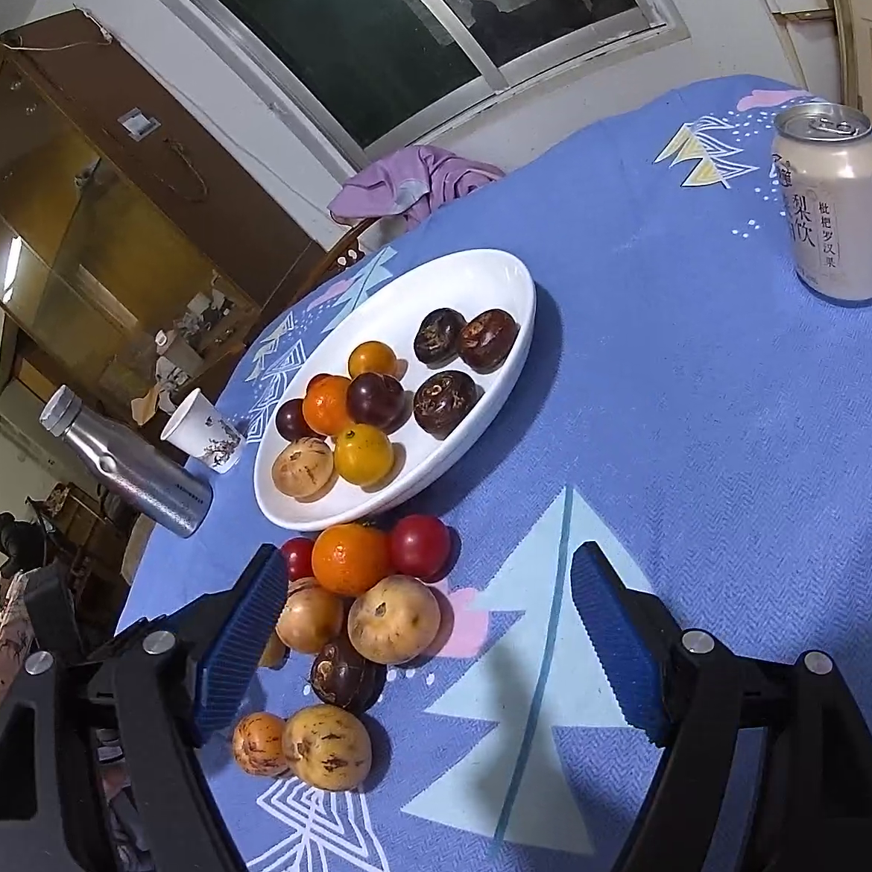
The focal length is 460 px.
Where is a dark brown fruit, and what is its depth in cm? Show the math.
Pixel: (443, 401)
Endpoints: (419, 425), (468, 375)
Apparent size = √((468 - 419)² + (425 - 375)²) = 70 px
Physical size ≈ 4.1 cm
Distance from the camera = focal length × physical size / apparent size = 460 × 4.1 / 70 = 26.9 cm
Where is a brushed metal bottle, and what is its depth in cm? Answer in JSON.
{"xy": [120, 457], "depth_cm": 39.7}
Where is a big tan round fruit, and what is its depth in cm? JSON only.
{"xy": [326, 744], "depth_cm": 15.8}
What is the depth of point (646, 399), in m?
0.212
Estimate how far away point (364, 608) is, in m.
0.204
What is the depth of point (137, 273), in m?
1.246
